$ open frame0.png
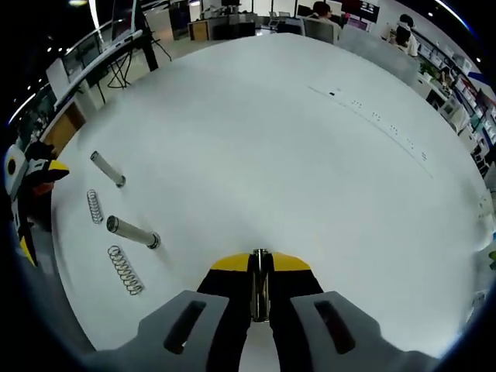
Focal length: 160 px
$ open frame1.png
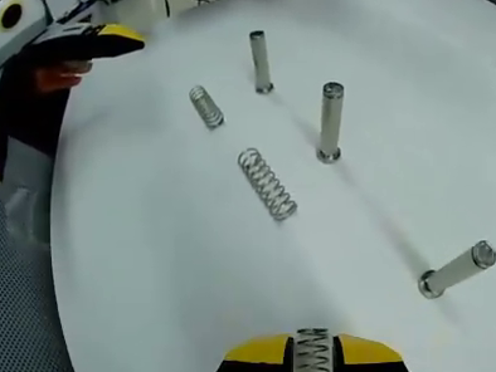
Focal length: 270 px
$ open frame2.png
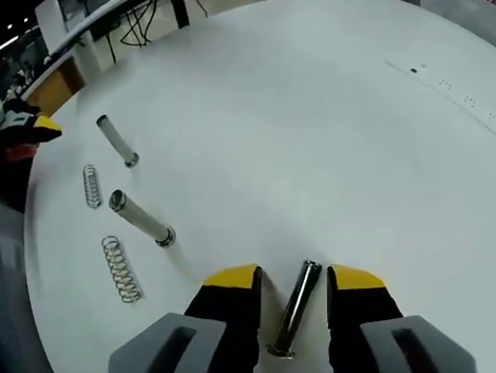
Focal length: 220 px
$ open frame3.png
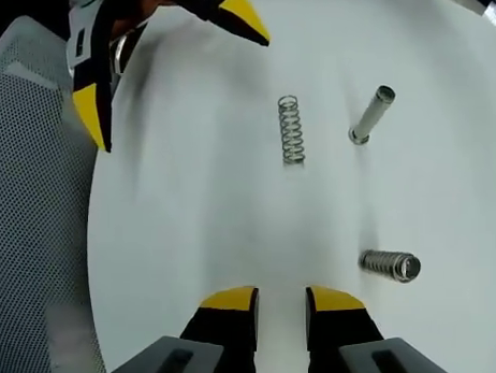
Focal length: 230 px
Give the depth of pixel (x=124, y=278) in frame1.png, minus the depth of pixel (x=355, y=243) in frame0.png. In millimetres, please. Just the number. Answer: 34
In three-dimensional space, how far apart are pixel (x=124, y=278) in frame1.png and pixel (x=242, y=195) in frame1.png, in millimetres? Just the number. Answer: 96
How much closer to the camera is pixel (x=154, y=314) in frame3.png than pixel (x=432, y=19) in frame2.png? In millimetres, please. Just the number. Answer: 210
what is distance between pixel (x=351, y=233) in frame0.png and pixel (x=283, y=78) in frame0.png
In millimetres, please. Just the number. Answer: 284
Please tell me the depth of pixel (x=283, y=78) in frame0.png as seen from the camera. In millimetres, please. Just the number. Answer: 266
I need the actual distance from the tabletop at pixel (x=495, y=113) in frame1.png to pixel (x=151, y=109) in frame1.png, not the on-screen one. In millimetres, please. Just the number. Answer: 344
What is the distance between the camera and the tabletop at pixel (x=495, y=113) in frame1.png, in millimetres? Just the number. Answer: 173
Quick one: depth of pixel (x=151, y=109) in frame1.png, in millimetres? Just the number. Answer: 251
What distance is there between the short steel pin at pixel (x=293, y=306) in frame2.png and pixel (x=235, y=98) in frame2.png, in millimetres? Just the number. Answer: 197
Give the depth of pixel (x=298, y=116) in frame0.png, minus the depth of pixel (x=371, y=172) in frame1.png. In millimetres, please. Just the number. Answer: 44
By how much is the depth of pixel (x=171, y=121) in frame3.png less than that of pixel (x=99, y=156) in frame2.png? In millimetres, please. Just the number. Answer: 40
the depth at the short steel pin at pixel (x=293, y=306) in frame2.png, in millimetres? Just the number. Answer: 108
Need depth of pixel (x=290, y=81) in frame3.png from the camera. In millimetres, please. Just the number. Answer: 178
